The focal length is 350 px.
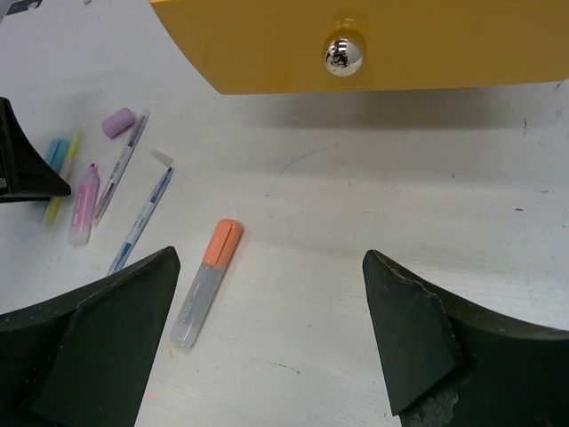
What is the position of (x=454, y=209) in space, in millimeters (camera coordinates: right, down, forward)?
(130, -7, 266)

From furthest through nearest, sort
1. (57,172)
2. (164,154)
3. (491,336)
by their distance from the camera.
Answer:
(57,172) → (164,154) → (491,336)

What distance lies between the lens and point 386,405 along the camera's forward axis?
23.7cm

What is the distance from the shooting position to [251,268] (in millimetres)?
310

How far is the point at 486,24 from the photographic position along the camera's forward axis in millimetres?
156

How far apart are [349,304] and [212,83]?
0.636ft

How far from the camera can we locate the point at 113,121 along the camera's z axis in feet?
1.410

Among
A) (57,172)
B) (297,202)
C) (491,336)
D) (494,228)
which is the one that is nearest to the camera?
(491,336)

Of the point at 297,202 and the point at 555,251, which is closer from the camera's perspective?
the point at 555,251

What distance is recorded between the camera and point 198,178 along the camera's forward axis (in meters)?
0.369

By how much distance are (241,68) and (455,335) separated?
0.205m

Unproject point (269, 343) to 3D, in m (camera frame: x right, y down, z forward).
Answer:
(-0.012, 0.101, 0.281)

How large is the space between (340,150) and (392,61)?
0.134m

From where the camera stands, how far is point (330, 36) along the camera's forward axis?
0.593 feet

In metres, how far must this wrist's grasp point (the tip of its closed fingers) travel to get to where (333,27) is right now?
0.122

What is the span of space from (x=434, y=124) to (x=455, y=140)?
2.3cm

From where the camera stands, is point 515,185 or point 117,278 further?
point 515,185

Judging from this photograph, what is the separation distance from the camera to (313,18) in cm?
17.6

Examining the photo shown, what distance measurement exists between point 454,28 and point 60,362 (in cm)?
19.5

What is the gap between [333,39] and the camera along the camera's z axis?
0.583 feet

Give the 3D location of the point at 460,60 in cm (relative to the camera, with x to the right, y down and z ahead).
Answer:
(9.0, -8.1, 17.7)

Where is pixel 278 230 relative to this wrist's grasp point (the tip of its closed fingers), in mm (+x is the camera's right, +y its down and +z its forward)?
(1, -6, 164)

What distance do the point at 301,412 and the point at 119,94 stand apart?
45.1 centimetres

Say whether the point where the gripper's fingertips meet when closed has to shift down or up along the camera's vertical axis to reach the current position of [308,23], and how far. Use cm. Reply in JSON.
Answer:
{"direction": "up", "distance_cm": 11.8}

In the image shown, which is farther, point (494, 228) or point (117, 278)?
point (494, 228)

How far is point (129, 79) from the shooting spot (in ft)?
1.568

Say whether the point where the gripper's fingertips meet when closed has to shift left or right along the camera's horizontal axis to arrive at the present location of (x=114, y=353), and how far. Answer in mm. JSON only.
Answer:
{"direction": "left", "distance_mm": 41}
